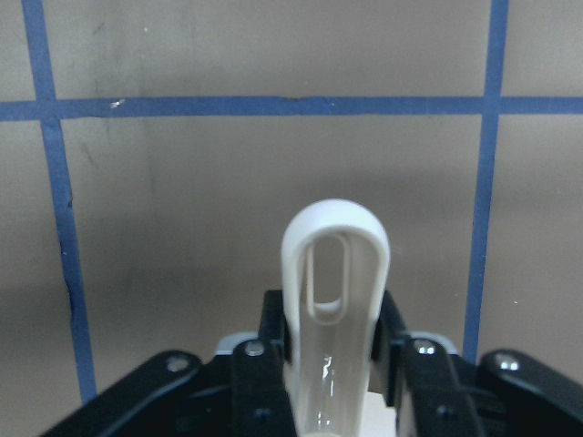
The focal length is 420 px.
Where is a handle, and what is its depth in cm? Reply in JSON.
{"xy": [331, 332], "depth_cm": 15.6}
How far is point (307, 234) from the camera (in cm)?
12.1
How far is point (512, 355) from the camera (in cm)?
10.5
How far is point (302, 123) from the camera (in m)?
0.22
